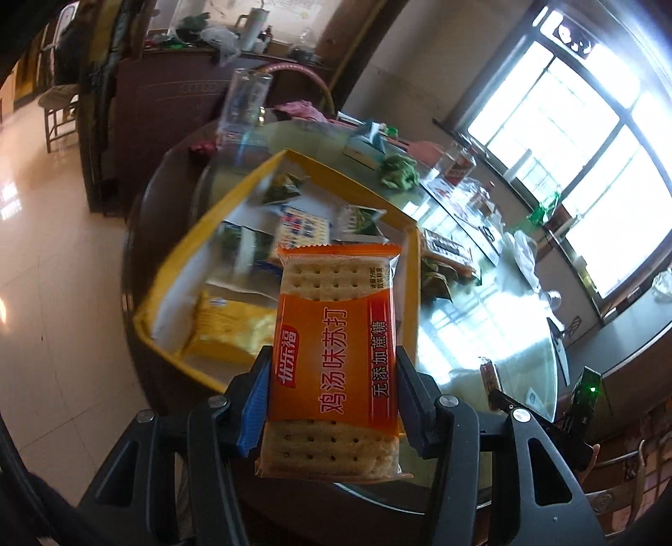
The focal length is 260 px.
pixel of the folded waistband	Not in the image
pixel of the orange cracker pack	column 336, row 353
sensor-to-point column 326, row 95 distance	133.2 cm
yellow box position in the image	column 168, row 269
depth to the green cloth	51.6 cm
